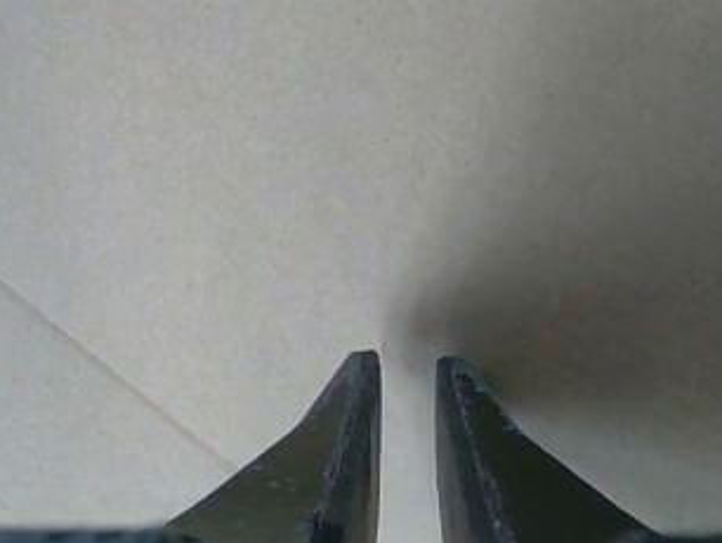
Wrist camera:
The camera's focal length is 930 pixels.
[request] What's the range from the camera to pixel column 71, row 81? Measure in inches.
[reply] 7.4 inches.
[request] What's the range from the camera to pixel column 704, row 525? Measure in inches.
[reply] 5.0 inches.
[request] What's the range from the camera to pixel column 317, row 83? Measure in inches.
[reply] 5.8 inches.
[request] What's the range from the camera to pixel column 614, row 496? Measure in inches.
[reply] 5.4 inches.
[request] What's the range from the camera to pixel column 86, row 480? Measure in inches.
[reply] 9.1 inches.
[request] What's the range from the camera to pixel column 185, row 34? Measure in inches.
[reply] 6.4 inches.
